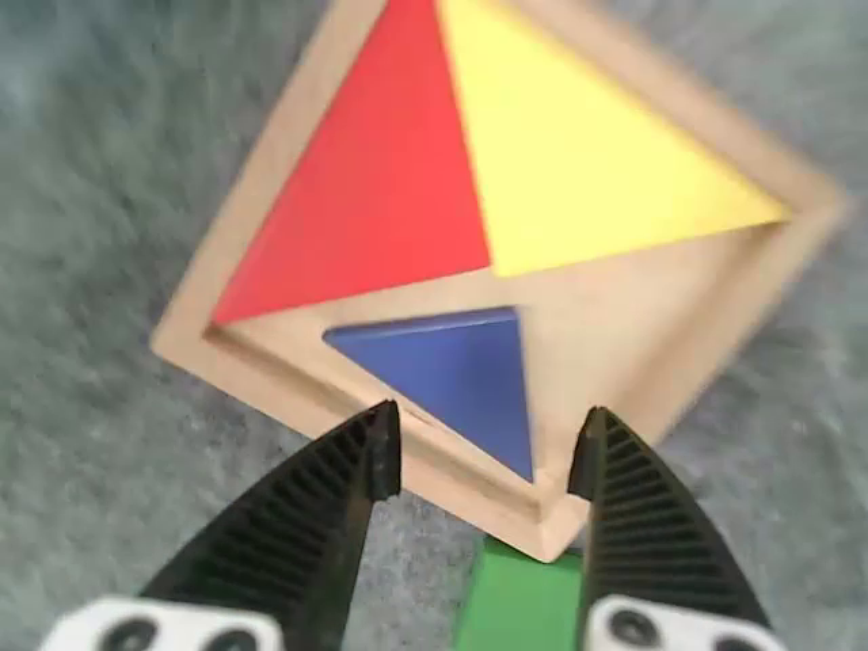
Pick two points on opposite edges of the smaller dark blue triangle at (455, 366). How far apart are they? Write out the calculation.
Physical span: about 3.4 cm
Endpoints: (426, 409), (496, 307)
Span in the image = sqrt((496 - 426)^2 + (409 - 307)^2) = 124 px
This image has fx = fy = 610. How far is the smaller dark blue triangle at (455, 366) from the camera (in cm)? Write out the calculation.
Depth = focal length * physical span / span in the image = 610 * 3.4 / 124 = 16.7 cm
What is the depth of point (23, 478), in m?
0.171
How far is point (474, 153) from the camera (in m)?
0.147
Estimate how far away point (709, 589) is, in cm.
8.2
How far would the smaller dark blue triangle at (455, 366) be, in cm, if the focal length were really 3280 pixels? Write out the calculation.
Depth = focal length * physical span / span in the image = 3280 * 3.4 / 124 = 89.9 cm
